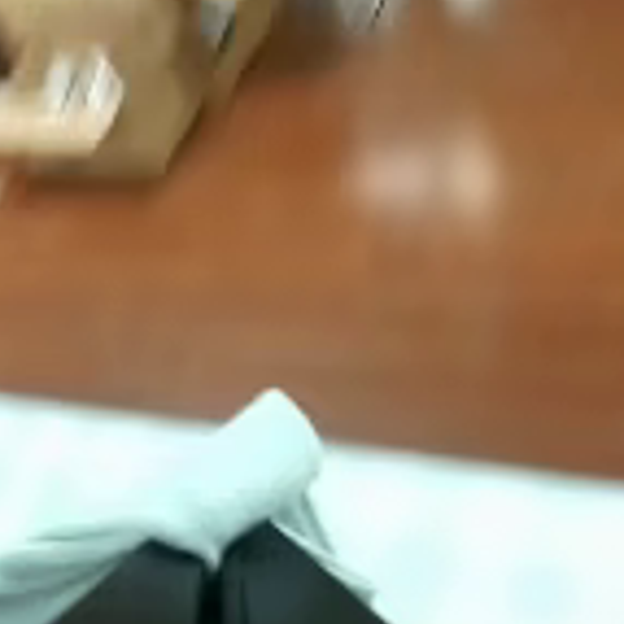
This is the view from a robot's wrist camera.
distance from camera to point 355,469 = 0.703 metres.
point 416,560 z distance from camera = 0.650 metres.
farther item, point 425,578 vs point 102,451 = Point 102,451.
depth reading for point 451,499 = 0.670 metres.
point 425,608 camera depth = 0.629 metres.
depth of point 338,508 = 0.688 metres.
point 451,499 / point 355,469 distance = 0.071 metres.
